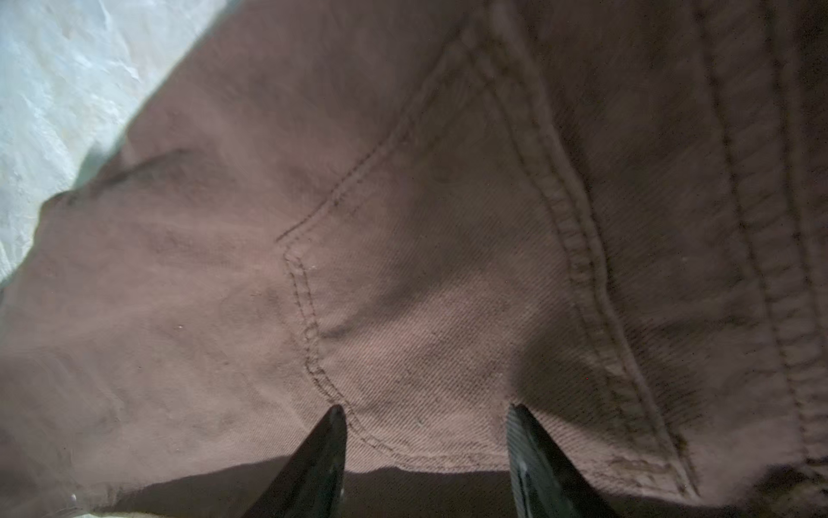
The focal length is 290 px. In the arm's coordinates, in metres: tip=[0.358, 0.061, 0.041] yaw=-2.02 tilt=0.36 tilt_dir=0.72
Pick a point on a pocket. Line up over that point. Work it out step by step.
Pocket: pixel (426, 292)
Going straight down, the gripper lands at: (436, 382)
Gap right in the picture ≈ -0.005 m
Gap up in the picture ≈ 0.034 m
Picture right, in the arm's axes = (cos(yaw), sin(yaw)) = (cos(-2.02), sin(-2.02)) = (-0.434, -0.901)
Picture up, in the arm's axes = (-sin(yaw), cos(yaw)) = (0.901, -0.434)
Move = gap right × picture right + gap up × picture up = -0.005 × (-0.434, -0.901) + 0.034 × (0.901, -0.434) = (0.033, -0.010) m
Target = tip + move = (0.358, 0.061) + (0.033, -0.010) = (0.391, 0.051) m
Length of the move = √(0.033² + (-0.010)²) = 0.034 m
Lined up to begin with (within 0.02 m)? 0.034 ≥ 0.02, so no
